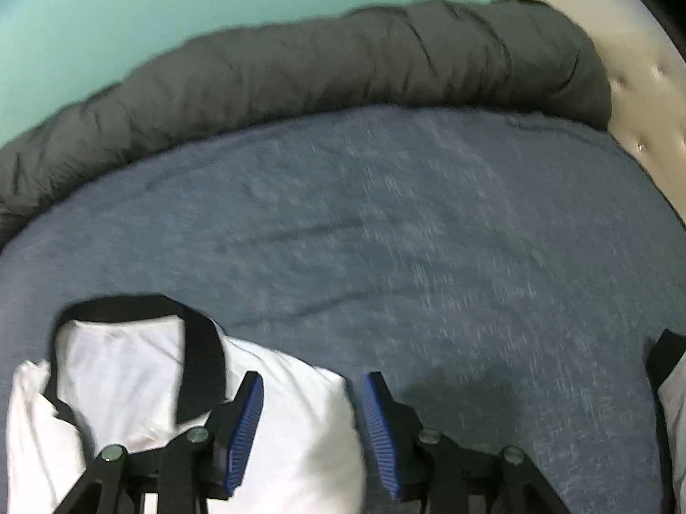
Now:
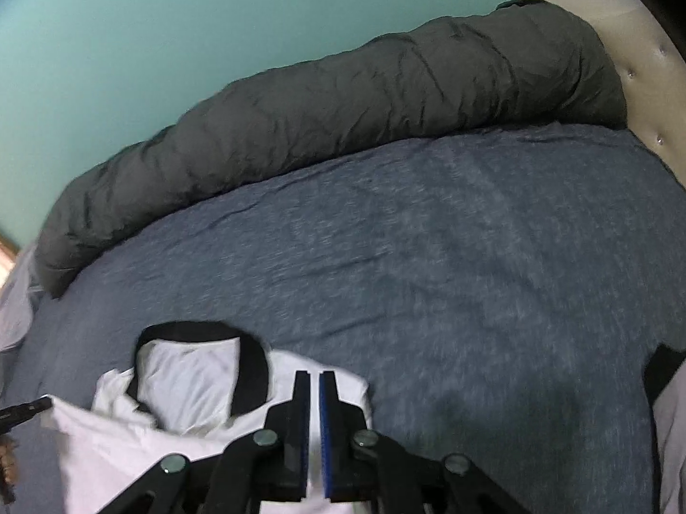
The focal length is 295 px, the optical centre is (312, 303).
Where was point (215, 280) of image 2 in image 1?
[151, 247]
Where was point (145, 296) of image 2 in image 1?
[68, 270]
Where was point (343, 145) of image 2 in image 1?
[314, 103]
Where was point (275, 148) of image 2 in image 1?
[234, 101]
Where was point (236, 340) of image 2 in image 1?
[178, 321]
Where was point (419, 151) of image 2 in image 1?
[398, 118]
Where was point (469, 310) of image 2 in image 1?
[477, 286]
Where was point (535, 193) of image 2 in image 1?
[526, 174]
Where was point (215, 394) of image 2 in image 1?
[155, 390]
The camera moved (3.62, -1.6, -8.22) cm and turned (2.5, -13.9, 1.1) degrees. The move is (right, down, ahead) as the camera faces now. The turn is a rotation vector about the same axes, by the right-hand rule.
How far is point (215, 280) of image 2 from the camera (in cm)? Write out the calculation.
In image 1: (151, 247)
Lens distortion: too large to triangulate
Depth ≈ 45.2 cm
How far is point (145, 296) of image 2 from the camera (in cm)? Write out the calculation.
In image 1: (68, 270)
Lens distortion: too large to triangulate
Depth ≈ 50.9 cm
